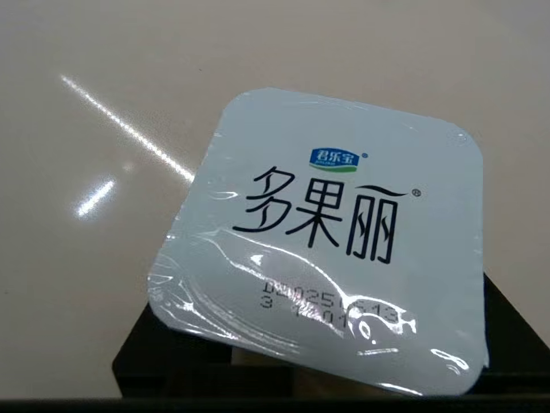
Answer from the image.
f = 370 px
the surface at (80, 263) depth value (centimetres):
15
the surface at (10, 317) depth value (centimetres):
14
the surface at (88, 250) depth value (centimetres):
15
